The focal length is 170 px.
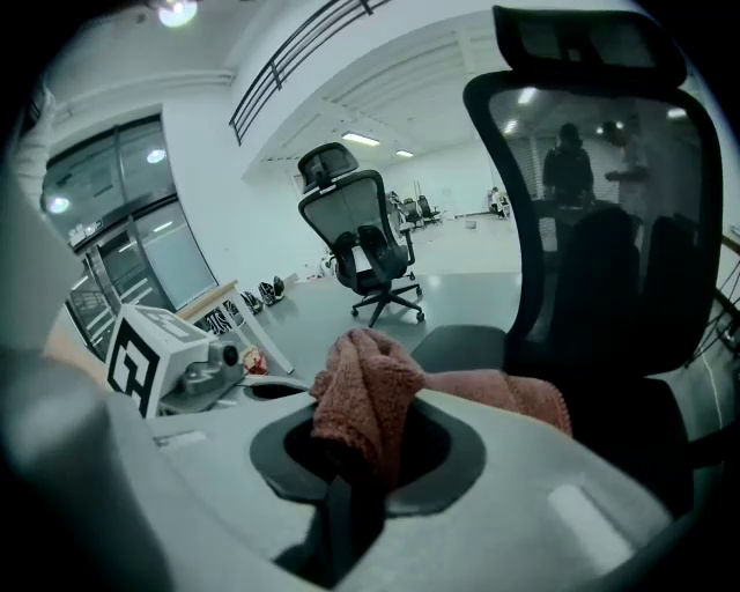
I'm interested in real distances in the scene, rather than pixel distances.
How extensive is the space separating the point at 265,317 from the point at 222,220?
192.8 centimetres

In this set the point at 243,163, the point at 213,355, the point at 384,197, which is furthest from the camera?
the point at 243,163

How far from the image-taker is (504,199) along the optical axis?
397.1 cm

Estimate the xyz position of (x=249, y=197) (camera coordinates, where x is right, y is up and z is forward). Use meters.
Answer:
(-2.332, 1.948, 2.634)

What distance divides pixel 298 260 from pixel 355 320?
282.3 centimetres

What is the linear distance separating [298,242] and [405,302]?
328.9cm

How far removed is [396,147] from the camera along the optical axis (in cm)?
398.0

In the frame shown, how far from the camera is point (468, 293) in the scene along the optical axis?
134.2cm

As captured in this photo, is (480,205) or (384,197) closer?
(384,197)

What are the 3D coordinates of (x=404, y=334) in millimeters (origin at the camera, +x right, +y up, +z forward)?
(214, -236, 1162)

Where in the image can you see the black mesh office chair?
[600, 243]

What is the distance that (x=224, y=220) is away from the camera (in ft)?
7.721

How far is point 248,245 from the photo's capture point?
274.9 centimetres

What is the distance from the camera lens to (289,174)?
3.242 metres

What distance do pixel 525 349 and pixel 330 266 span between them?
3891mm

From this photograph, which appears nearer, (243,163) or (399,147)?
(243,163)

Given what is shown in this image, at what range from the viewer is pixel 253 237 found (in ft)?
9.261

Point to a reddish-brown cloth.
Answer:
[368,396]

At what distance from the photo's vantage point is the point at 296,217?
3.549 metres
